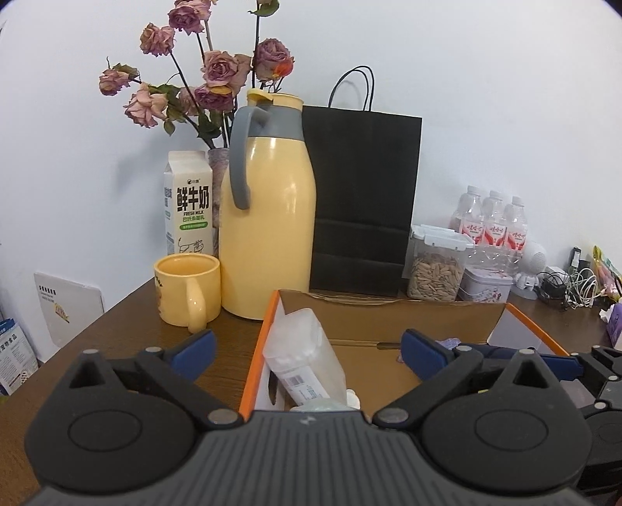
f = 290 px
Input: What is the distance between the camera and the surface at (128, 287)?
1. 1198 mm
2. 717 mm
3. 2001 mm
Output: 2
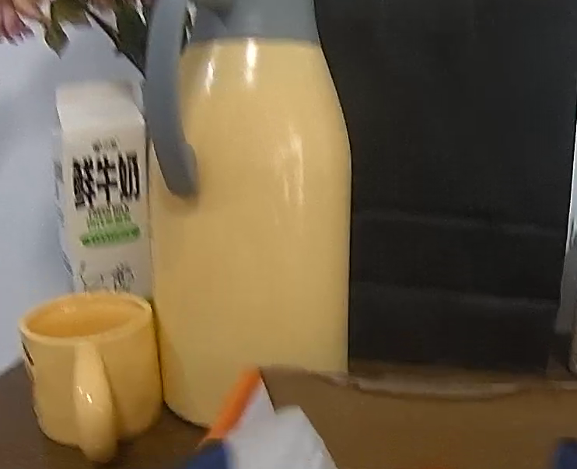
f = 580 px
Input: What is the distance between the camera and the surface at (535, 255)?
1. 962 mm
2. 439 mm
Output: 2
